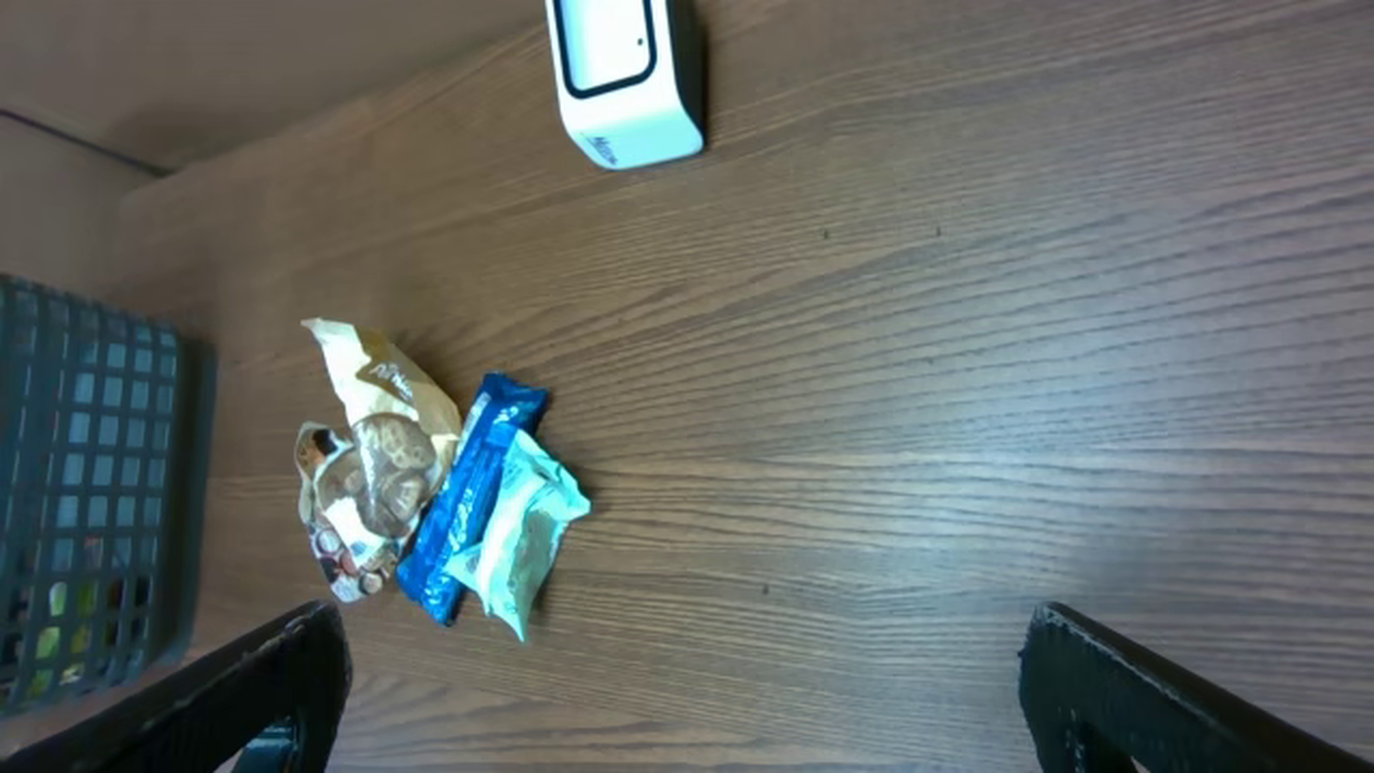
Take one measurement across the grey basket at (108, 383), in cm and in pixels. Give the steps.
Real size ≈ 34.3 cm
Edges: (107, 310), (107, 686)
Size in the image = 686 − 310 = 376 px
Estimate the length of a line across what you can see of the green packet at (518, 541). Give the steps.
Real size ≈ 10.9 cm
Edges: (483, 608), (558, 465)
Size in the image = √((558 − 483)² + (608 − 465)²) = 161 px
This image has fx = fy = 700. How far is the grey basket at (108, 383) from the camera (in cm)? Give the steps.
Distance from the camera = focal length × real size ÷ size in the image = 700 × 34.3 ÷ 376 = 63.9 cm
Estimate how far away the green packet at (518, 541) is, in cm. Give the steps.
Distance from the camera = focal length × real size ÷ size in the image = 700 × 10.9 ÷ 161 = 47.4 cm
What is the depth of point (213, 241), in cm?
78.9
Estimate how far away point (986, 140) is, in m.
0.397
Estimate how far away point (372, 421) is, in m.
0.534
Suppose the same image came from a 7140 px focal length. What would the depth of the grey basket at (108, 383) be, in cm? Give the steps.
Distance from the camera = focal length × real size ÷ size in the image = 7140 × 34.3 ÷ 376 = 651.3 cm
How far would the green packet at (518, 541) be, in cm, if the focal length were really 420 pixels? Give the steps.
Distance from the camera = focal length × real size ÷ size in the image = 420 × 10.9 ÷ 161 = 28.4 cm
